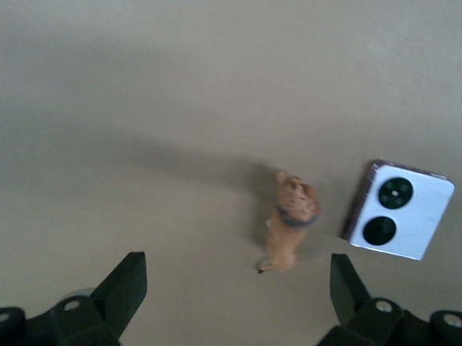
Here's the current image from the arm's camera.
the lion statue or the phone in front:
the lion statue
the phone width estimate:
81 mm
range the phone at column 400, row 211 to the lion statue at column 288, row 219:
120 mm
